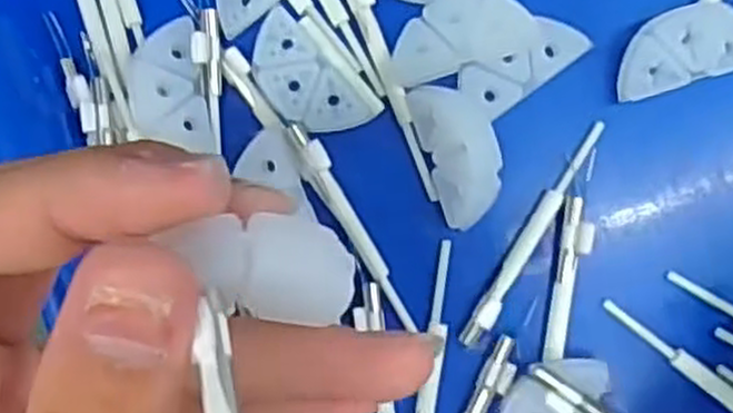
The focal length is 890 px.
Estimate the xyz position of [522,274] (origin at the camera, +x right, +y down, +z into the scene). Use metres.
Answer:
(0.042, 0.018, 0.245)

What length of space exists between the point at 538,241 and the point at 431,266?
0.030 meters

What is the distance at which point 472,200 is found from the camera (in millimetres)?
236

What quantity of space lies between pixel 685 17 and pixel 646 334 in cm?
8.5

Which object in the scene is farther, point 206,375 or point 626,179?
point 626,179

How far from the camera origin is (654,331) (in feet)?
0.811

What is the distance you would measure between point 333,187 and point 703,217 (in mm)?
102

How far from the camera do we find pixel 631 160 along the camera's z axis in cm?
24.9

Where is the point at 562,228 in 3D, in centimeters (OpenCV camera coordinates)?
(5.2, 0.6, 24.4)

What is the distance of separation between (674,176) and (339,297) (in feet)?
0.456

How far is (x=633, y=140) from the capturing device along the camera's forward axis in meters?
0.249

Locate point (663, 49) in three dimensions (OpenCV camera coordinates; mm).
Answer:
(78, -42, 240)

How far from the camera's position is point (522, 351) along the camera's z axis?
0.245 m

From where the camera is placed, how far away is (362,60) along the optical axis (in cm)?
24.6

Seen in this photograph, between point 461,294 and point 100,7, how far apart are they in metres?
0.128

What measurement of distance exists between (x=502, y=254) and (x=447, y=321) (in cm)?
2.3

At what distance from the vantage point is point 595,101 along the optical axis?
24.6cm

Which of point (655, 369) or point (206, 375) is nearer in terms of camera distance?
point (206, 375)

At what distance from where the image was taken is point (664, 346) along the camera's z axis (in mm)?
246

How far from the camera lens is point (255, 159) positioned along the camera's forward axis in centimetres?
23.7
